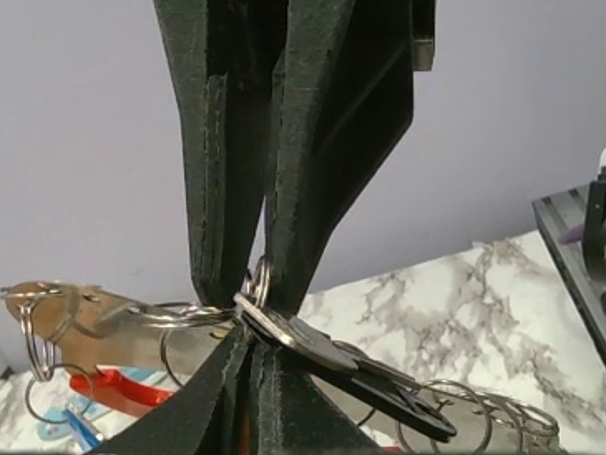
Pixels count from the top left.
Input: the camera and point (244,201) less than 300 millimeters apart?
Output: yes
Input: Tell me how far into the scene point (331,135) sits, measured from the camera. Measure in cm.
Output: Around 15.0 centimeters.
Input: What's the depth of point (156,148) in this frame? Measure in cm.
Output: Somewhere near 75.3 centimeters.
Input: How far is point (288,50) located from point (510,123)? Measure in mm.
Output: About 611 millimeters.
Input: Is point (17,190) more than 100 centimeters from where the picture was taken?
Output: no
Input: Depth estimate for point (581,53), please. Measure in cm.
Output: Estimated at 66.4 centimeters.
